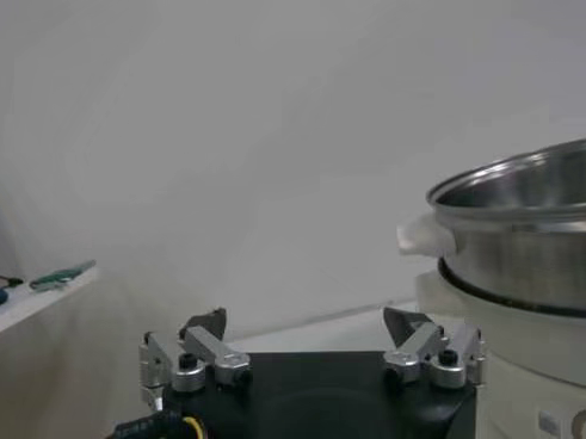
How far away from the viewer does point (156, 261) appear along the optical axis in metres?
0.712

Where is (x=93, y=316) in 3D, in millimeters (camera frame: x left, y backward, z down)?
(385, -744, 188)

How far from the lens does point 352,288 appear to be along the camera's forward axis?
68.8 cm

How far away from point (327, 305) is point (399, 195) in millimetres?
230

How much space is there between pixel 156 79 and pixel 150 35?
2.76 inches

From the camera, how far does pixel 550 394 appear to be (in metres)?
0.281

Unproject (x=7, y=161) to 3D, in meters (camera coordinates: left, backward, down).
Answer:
(0.525, -0.705, -0.106)

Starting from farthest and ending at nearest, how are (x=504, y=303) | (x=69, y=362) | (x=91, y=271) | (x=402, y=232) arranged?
(x=69, y=362)
(x=91, y=271)
(x=402, y=232)
(x=504, y=303)

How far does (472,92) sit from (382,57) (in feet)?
0.485

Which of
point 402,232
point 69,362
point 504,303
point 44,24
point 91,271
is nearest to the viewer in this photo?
point 504,303

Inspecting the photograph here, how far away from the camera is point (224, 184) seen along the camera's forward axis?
0.674 meters

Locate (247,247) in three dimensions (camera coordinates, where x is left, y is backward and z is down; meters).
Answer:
(0.080, -0.691, 0.049)

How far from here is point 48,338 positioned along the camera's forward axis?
76.2cm

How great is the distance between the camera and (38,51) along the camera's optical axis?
66.4cm

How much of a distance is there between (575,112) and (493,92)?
126mm

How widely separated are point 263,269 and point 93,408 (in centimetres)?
46.9

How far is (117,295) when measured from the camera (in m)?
0.732

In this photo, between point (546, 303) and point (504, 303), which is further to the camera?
point (504, 303)

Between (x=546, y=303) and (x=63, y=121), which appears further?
(x=63, y=121)

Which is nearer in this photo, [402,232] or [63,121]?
[402,232]

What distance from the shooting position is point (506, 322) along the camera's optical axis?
29.2 cm

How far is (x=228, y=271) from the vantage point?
27.65 inches

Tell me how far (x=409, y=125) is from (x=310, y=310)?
356mm
